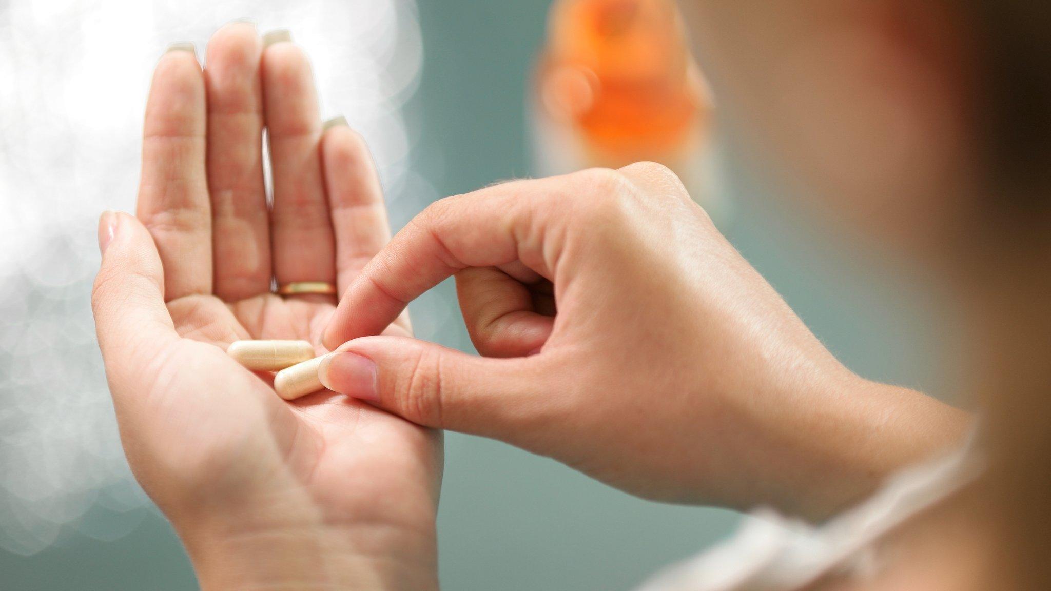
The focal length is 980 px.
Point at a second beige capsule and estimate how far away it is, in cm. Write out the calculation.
Position in the image: (270, 353)
Edges: (227, 353), (313, 353)
Size in the image = 313 - 227 = 86 px
Real size ≈ 2.2 cm
Depth = focal length * real size / size in the image = 980 * 2.2 / 86 = 25.1 cm
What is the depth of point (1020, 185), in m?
0.096
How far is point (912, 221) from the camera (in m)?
0.103
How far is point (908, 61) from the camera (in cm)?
9.7
